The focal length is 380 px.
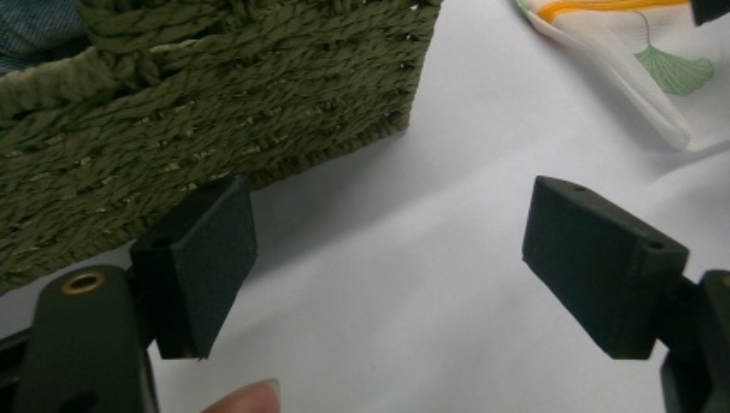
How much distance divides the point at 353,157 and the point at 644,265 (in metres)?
0.108

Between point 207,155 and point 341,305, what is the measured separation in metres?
0.066

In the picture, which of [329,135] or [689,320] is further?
[329,135]

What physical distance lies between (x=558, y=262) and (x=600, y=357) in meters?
0.062

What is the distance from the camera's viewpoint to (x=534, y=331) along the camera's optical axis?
0.420ft

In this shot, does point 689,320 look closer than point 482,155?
Yes

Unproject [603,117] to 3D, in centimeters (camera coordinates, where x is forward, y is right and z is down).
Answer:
(17.1, 11.0, -4.1)

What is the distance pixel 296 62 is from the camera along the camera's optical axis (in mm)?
102

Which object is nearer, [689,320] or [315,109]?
[689,320]

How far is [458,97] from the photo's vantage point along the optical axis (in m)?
0.173

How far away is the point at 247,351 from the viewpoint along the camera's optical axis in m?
0.120

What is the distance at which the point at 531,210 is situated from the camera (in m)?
0.098

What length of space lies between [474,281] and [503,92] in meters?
0.095

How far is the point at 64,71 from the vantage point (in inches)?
2.71

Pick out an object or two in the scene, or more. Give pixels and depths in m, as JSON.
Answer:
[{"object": "basket", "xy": [214, 112], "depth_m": 0.102}]

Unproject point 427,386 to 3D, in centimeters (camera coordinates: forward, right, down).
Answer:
(11.8, 2.0, 5.7)

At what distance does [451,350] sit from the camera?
12.4cm

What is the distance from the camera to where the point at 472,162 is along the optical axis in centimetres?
15.8
